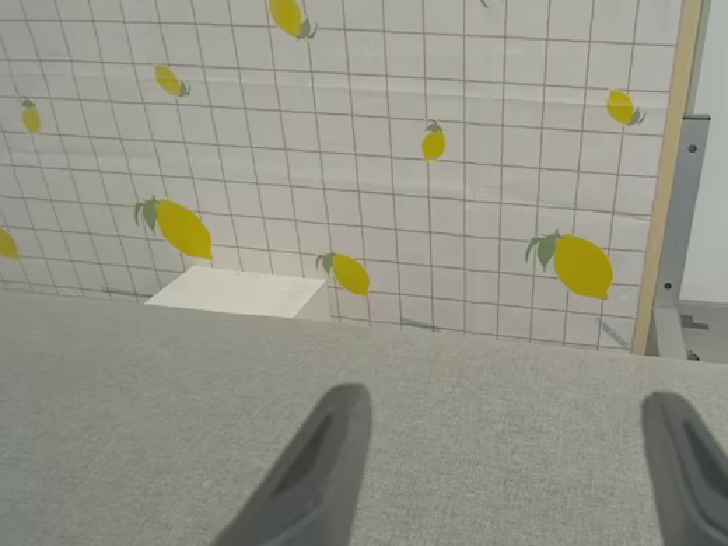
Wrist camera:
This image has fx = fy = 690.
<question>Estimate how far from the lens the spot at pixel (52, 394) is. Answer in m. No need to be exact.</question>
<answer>0.41</answer>
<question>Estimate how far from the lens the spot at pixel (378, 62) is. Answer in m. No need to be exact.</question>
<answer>0.85</answer>
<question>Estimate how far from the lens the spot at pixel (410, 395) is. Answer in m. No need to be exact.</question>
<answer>0.38</answer>
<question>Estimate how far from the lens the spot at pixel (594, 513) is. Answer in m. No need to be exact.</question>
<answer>0.29</answer>
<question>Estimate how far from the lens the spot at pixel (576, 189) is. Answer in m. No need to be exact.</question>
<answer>0.83</answer>
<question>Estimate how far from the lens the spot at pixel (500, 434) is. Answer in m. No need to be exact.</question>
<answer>0.34</answer>
